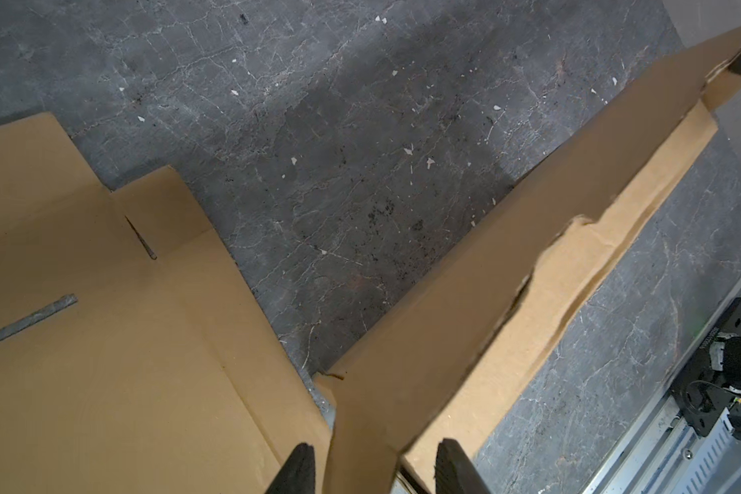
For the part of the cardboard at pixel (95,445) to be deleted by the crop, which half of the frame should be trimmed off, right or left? Left
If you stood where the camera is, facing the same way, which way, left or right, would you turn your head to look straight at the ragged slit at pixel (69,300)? Left
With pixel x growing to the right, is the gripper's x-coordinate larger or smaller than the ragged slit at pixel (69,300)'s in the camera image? Larger
